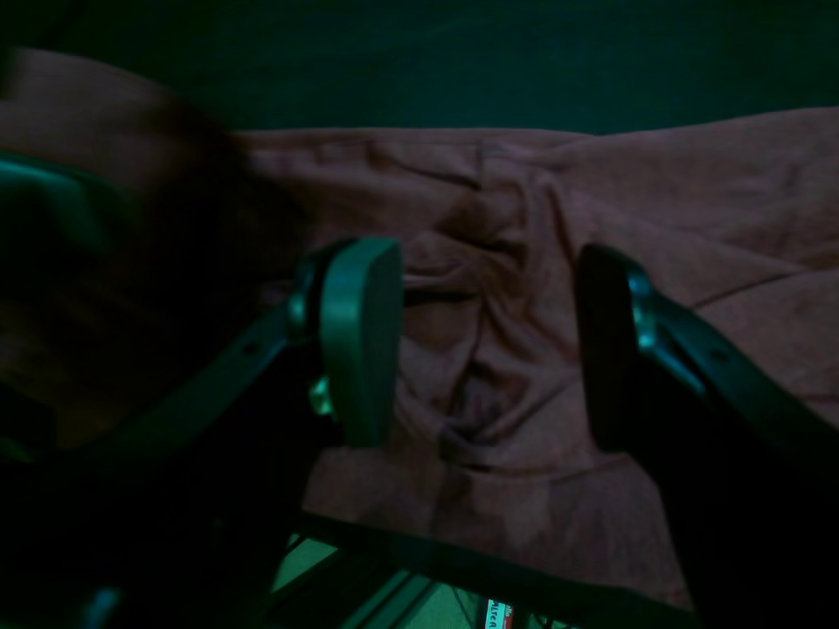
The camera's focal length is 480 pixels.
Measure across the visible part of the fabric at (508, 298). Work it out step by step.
Actual size ≈ 19.6 cm
Opposite edges: (496, 556), (516, 130)
Size in the image = √((516 - 496)² + (556 - 130)²) = 426 px
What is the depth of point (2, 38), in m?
0.351
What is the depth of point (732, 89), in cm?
20.2
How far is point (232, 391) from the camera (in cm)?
6.6
